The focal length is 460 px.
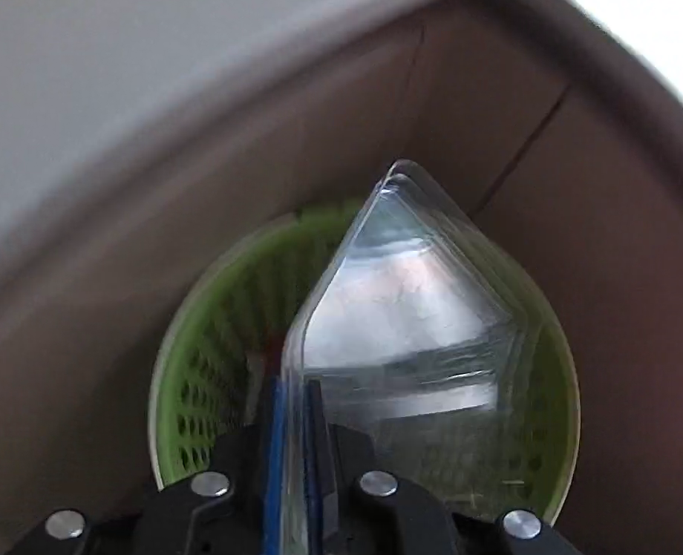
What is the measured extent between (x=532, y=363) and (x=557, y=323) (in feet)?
0.121

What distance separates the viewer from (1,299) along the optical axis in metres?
0.122

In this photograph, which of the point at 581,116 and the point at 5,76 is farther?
the point at 581,116

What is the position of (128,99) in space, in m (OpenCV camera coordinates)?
(-0.060, -0.052, 0.115)

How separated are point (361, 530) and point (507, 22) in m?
0.267

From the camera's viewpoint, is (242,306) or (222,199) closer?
(222,199)

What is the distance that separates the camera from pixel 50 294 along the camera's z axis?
5.78 inches

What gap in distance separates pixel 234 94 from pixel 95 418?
9.73 inches

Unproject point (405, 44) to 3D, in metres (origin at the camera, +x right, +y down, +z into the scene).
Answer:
(0.037, -0.125, 0.222)

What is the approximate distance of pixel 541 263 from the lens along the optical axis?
0.343m

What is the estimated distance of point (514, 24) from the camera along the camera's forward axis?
22.6 centimetres

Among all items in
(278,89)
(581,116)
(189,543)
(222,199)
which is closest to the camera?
(189,543)

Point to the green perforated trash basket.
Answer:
[210, 370]

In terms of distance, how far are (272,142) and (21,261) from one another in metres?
0.122

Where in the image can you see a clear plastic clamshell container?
(410,318)

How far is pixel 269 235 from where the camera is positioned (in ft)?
0.886

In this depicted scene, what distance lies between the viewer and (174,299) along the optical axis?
246 millimetres

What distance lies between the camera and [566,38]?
0.202m

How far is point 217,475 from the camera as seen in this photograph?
0.074m
